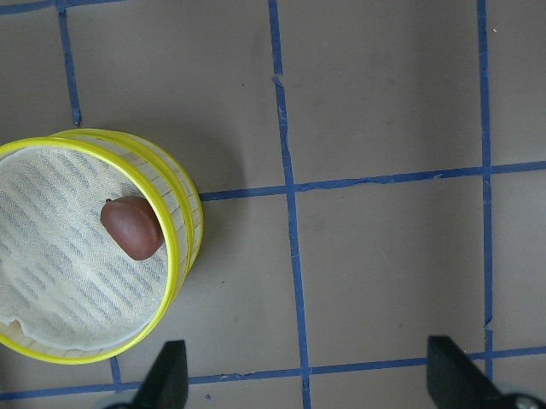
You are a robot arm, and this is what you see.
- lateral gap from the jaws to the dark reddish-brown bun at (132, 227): 146 millimetres to the left
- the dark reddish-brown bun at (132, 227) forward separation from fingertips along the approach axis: 214 millimetres
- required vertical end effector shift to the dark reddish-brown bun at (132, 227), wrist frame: 12 millimetres up
